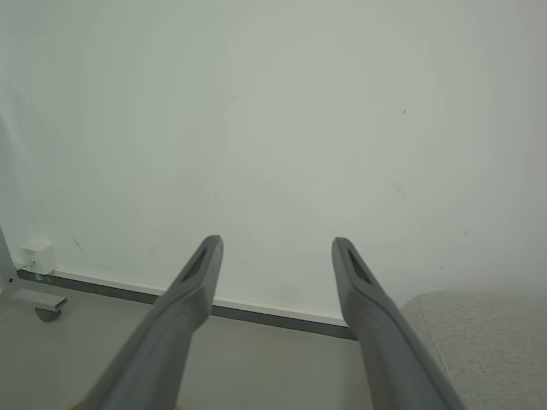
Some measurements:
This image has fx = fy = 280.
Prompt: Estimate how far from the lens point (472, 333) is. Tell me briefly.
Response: The depth is 33.2 centimeters.

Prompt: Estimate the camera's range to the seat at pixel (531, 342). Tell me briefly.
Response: That's 29.9 centimeters.

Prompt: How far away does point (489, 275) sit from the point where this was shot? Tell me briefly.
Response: The camera is 62.4 centimeters from point (489, 275).

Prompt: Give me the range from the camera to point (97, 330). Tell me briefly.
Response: Maybe 77.0 centimeters.

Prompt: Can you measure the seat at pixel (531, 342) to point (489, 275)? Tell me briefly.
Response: Just about 38.4 centimeters.

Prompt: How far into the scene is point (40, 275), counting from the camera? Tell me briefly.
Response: Looks like 91.5 centimeters.

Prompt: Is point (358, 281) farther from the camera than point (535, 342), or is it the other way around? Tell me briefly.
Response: Point (535, 342) is further.

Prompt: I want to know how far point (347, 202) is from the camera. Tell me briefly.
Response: Approximately 64.7 centimeters.

